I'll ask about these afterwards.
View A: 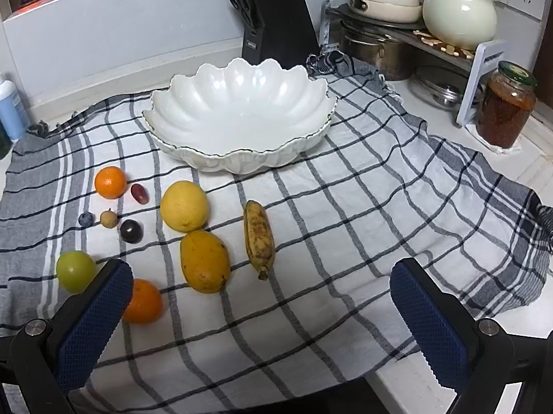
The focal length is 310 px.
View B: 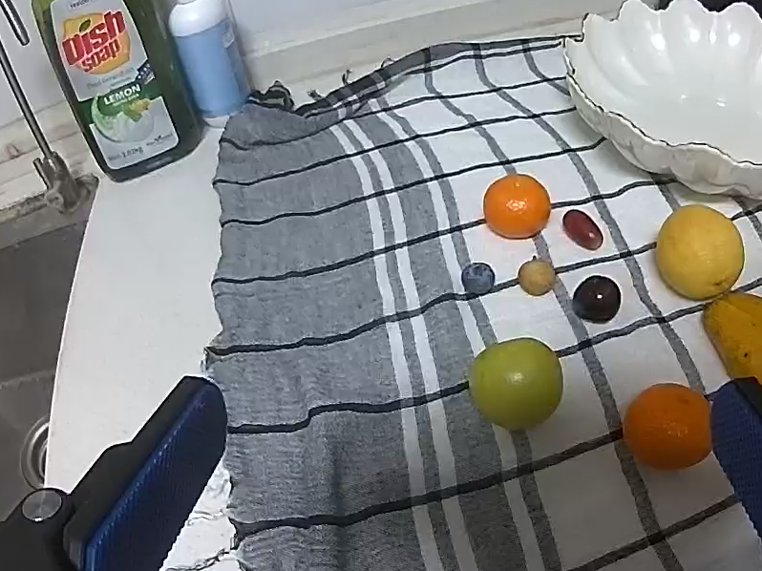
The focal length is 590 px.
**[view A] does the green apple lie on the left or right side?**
Left

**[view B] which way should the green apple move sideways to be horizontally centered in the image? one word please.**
Left

